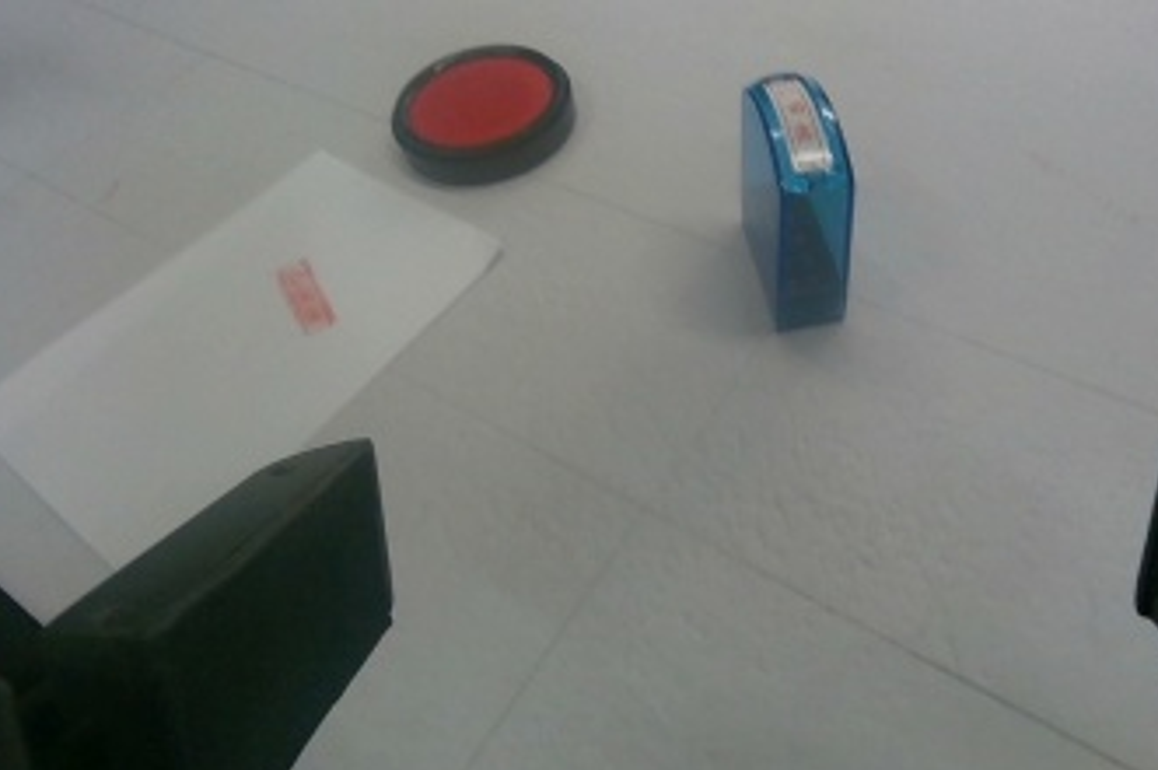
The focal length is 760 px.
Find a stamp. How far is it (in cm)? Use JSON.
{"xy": [795, 201], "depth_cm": 18.9}
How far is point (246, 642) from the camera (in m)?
0.064
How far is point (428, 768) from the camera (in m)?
0.176
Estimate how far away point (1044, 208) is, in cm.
24.9
